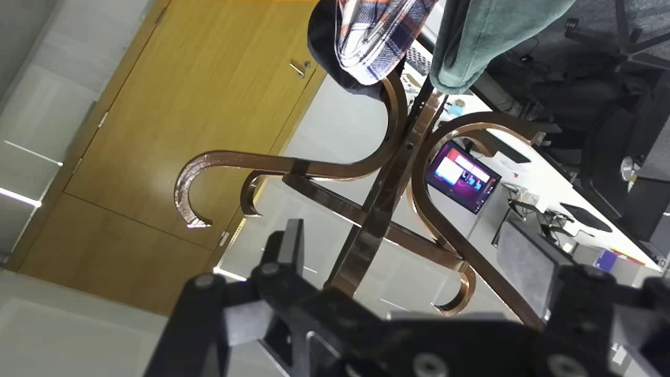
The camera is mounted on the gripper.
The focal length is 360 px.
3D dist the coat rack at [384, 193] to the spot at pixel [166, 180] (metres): 2.05
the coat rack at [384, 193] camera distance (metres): 0.47
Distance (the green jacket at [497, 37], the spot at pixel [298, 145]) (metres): 2.25
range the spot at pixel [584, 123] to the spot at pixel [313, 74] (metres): 1.67
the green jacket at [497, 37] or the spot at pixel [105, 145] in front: green jacket at [497, 37]
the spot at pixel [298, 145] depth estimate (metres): 2.55
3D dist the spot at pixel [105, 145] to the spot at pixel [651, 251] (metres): 4.51
